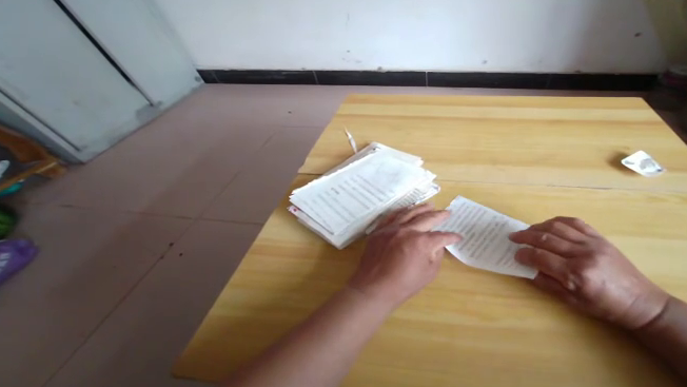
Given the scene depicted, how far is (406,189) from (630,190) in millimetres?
300

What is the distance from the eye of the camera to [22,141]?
59.28 inches

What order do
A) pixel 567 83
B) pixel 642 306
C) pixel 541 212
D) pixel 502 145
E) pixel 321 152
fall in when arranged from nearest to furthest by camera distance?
pixel 642 306 → pixel 541 212 → pixel 502 145 → pixel 321 152 → pixel 567 83

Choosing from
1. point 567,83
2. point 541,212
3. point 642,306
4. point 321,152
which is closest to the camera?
point 642,306

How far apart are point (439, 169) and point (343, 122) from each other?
23.3 cm

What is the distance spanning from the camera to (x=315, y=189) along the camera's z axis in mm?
474

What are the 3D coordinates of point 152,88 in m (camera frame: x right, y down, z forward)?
(-0.938, -0.691, 1.728)

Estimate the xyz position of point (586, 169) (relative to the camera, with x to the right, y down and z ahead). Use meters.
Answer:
(0.348, -0.037, 0.431)

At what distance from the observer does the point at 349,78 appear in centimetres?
166.0

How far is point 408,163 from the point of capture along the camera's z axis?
0.473 metres

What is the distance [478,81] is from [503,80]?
13.2cm

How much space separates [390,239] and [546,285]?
158mm

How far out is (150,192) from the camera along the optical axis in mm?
1379

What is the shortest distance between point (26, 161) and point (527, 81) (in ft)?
7.302

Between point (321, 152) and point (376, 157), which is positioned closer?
point (376, 157)

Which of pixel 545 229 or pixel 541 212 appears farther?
pixel 541 212

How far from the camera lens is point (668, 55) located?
1.031m

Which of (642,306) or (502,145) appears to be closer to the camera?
(642,306)

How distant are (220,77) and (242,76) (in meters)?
0.153

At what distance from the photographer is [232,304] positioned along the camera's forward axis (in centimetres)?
42.2

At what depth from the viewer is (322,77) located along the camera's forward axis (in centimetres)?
170.5

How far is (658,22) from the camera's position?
3.083ft

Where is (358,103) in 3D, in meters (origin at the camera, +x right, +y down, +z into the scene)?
(0.026, -0.240, 0.654)
